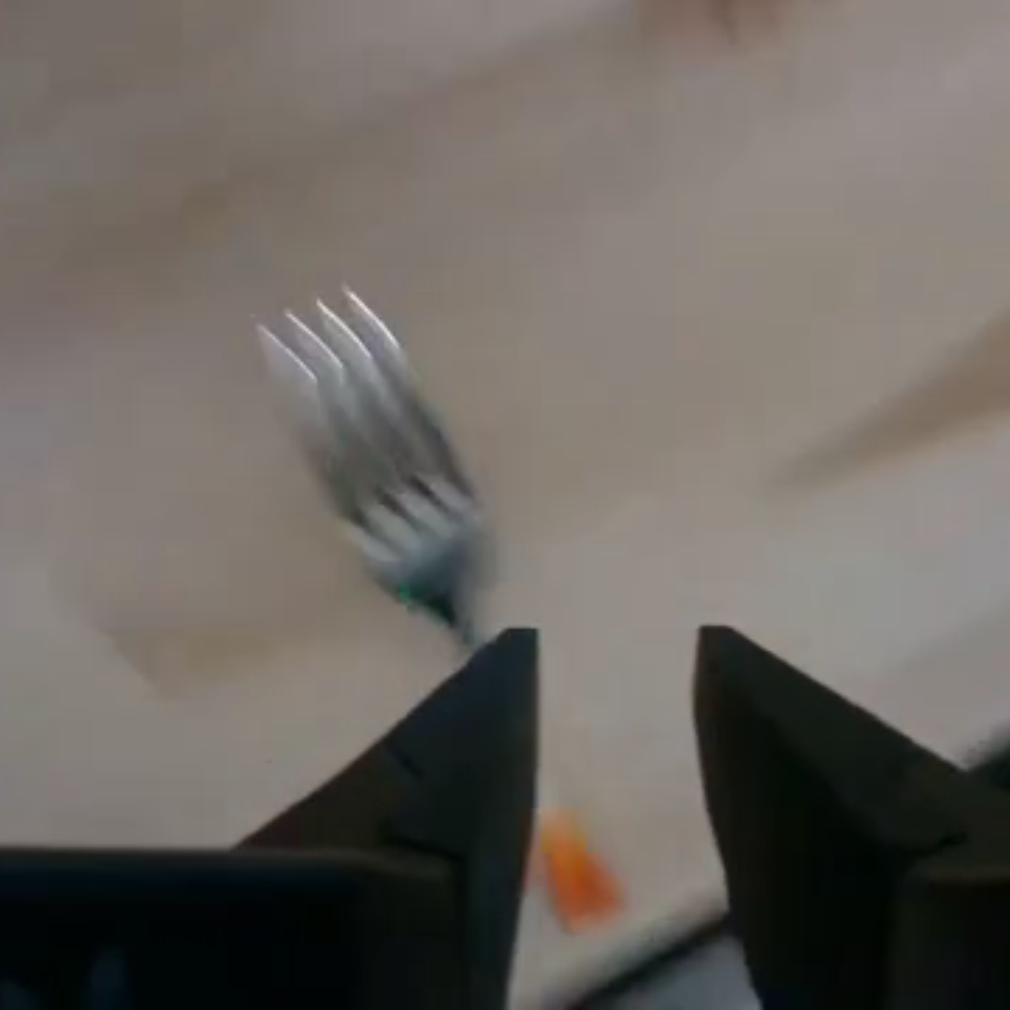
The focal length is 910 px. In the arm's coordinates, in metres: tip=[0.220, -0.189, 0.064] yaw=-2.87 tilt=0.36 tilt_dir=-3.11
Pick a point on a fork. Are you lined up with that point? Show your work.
Fork: pixel (368, 433)
Where the gripper would land: (462, 453)
Offset right in the picture: about -0.018 m
Offset up in the picture: about 0.007 m
Picture right, in the arm's axes = (cos(yaw), sin(yaw)) = (cos(-2.87), sin(-2.87)) = (-0.963, -0.268)
Picture up, in the arm's axes = (-sin(yaw), cos(yaw)) = (0.268, -0.963)
Move = offset right * picture right + offset up * picture up = -0.018 * (-0.963, -0.268) + 0.007 * (0.268, -0.963) = (0.019, -0.002) m
New position = tip + move = (0.220, -0.189) + (0.019, -0.002) = (0.239, -0.191) m
Distance to move = sqrt(0.019^2 + (-0.002)^2) = 0.019 m
Lined up (within 0.02 m)? 0.019 < 0.02, so yes
